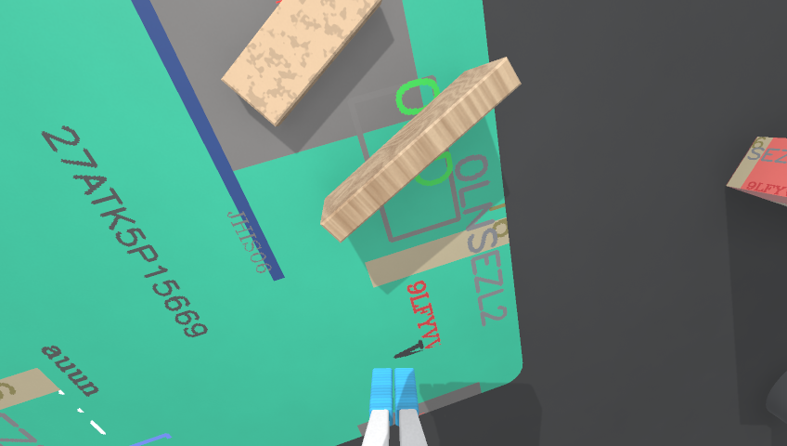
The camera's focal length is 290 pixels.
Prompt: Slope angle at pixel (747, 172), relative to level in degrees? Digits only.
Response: 90

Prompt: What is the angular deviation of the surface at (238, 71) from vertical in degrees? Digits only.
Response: 90

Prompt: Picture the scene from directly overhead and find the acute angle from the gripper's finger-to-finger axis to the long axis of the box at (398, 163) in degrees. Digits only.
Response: 40

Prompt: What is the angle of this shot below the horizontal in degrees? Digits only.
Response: 67

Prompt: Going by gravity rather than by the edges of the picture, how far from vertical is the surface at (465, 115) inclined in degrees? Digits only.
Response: 90

